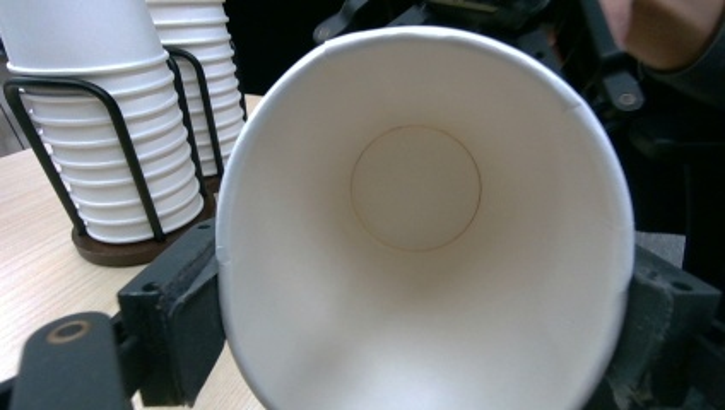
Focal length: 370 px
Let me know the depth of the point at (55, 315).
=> The camera is 231 mm from the point at (55, 315).
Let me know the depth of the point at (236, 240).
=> The camera is 76 mm from the point at (236, 240).
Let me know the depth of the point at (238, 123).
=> The camera is 358 mm from the point at (238, 123).
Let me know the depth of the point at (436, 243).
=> The camera is 125 mm from the point at (436, 243).
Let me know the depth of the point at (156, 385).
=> The camera is 65 mm from the point at (156, 385).
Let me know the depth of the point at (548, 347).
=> The camera is 75 mm from the point at (548, 347).
